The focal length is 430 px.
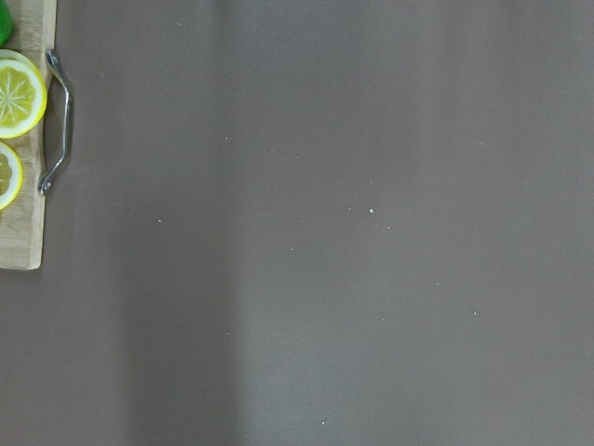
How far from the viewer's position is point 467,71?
35.8cm

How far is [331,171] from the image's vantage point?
14.07 inches

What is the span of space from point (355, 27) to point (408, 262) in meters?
0.201

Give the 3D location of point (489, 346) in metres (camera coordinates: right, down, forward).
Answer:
(0.161, 0.105, 0.361)

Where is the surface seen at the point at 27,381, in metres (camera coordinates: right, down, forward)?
(-0.225, 0.133, 0.355)

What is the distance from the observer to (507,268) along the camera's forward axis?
1.183ft

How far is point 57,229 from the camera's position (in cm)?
35.4

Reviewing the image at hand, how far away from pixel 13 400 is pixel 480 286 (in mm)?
401

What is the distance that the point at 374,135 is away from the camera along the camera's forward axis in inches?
14.08

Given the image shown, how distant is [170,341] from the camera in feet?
1.171

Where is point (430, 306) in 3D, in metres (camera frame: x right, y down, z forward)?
(0.111, 0.071, 0.360)

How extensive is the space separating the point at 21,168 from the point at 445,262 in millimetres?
350

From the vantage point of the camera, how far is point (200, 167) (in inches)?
14.00

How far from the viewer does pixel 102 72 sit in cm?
35.4

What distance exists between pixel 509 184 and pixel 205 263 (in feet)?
0.860

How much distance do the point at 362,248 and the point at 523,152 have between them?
0.517ft

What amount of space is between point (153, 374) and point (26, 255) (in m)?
0.140

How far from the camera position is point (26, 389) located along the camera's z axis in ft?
1.166
